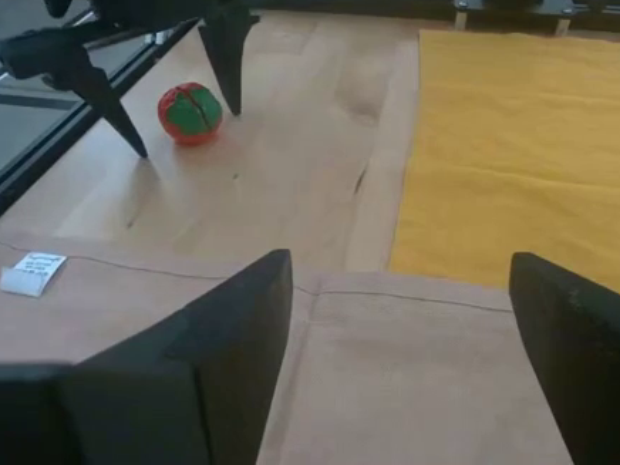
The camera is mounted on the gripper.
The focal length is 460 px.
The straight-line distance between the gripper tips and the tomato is 27 cm.
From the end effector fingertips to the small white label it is 25 cm.
